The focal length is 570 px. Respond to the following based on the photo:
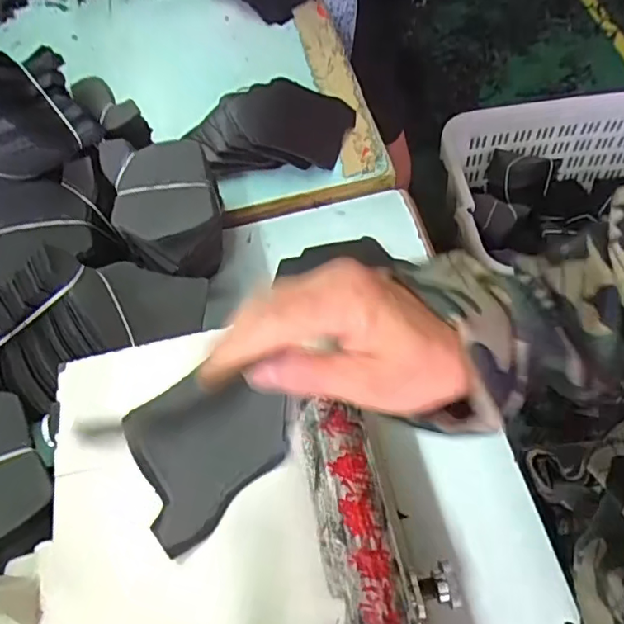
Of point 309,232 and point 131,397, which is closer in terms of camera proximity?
point 131,397

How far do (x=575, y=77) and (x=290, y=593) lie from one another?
7.365ft

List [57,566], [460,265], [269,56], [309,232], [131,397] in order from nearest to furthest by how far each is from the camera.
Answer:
[460,265] < [57,566] < [131,397] < [309,232] < [269,56]

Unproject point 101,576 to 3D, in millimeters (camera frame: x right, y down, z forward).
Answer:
(-132, 166, 357)

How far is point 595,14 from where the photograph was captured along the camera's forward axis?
2.220 metres

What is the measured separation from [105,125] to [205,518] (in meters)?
0.440

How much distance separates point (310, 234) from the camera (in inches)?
25.39

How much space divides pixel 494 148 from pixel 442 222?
0.733ft

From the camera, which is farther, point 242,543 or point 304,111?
point 304,111

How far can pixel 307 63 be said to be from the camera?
783 millimetres

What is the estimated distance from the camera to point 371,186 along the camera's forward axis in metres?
0.682

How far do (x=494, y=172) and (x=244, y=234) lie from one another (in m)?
0.975

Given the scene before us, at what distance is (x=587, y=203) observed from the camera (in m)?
1.591

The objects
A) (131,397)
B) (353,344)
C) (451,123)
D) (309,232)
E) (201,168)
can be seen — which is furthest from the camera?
(451,123)

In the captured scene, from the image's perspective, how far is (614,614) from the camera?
1.097ft

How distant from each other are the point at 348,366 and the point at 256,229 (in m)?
0.427

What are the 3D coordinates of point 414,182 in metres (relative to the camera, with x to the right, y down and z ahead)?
(0.265, -0.333, 1.466)

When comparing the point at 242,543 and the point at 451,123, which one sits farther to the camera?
the point at 451,123

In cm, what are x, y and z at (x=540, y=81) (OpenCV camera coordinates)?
(83.2, -84.1, 207.4)

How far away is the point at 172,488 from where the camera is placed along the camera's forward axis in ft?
1.233

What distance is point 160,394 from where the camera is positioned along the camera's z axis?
0.412 metres

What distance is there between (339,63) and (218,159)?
0.243 meters

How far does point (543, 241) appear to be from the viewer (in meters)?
1.371
